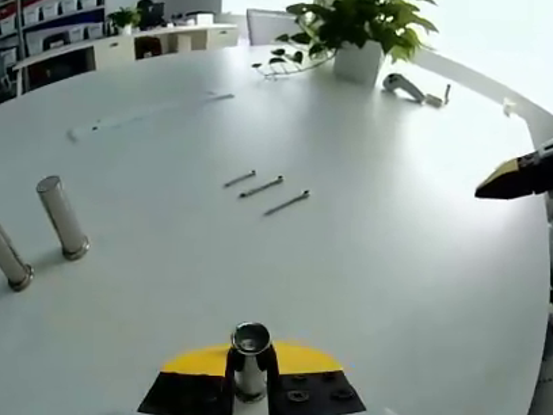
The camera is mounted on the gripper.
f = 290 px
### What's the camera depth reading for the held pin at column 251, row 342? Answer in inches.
3.8 inches.

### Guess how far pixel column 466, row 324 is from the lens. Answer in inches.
6.8 inches.

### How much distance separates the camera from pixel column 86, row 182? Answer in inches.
10.1 inches.

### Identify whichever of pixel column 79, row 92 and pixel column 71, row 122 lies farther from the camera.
Pixel column 79, row 92.

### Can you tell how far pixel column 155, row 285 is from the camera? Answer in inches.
6.9 inches.

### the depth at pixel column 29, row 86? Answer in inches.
118.7 inches.

